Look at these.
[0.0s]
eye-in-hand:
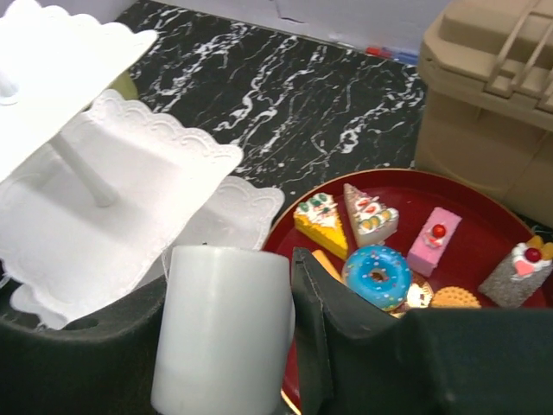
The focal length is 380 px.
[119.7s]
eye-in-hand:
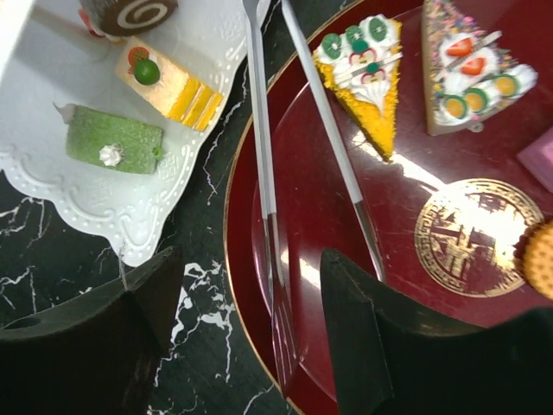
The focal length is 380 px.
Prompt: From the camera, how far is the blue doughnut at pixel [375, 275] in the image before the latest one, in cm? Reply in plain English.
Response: The depth is 38.1 centimetres.

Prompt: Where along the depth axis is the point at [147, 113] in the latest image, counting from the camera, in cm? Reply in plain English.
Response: 27.2 centimetres, roughly.

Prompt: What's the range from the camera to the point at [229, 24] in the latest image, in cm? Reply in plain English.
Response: 24.5 centimetres or so.

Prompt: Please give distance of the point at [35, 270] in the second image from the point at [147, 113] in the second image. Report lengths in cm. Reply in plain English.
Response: Best guess: 16.9 centimetres.

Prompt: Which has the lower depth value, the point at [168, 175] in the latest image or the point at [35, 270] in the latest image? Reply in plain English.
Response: The point at [168, 175] in the latest image sits closer.

